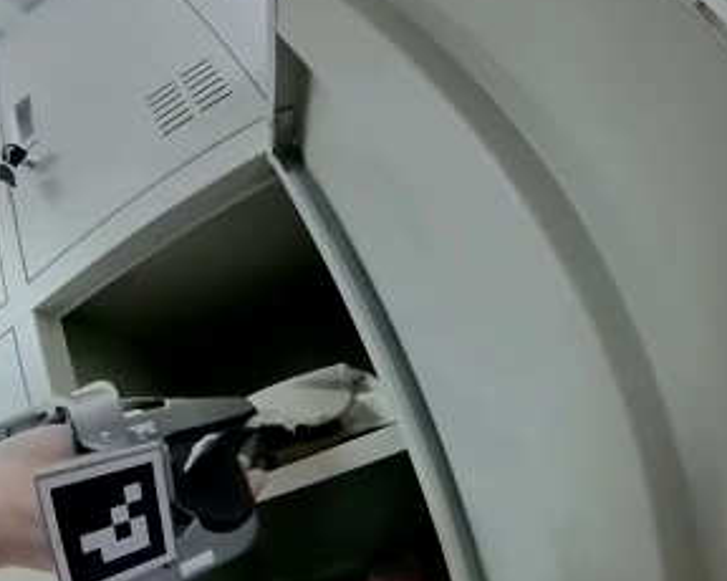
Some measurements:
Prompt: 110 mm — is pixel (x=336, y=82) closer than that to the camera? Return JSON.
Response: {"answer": false}

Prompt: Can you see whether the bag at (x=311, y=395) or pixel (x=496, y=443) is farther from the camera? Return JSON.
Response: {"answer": "bag at (x=311, y=395)"}

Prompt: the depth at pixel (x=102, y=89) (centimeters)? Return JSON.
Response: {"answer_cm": 33.2}

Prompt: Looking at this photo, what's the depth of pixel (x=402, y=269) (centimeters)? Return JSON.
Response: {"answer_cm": 20.6}

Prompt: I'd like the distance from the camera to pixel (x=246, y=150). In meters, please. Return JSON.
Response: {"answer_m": 0.286}

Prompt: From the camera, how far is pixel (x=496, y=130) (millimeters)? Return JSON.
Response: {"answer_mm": 120}

